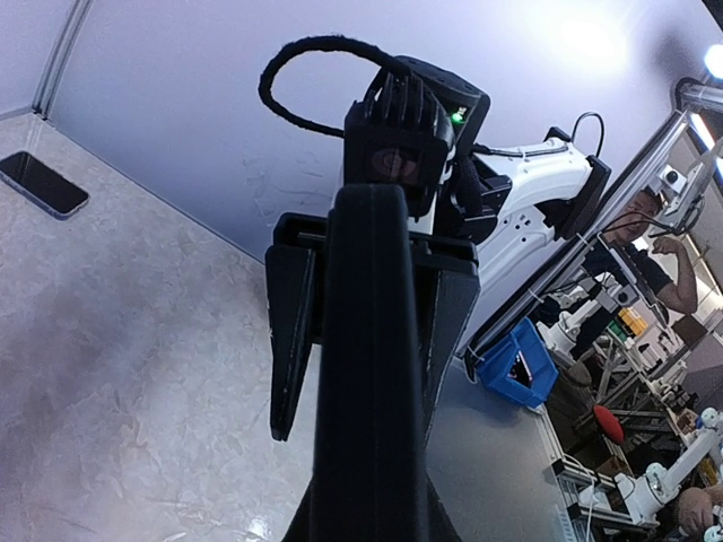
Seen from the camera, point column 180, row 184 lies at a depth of 26 inches.
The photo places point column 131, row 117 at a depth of 24 inches.
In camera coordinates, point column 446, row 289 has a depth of 7 inches.
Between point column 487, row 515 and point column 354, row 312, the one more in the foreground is point column 354, row 312.
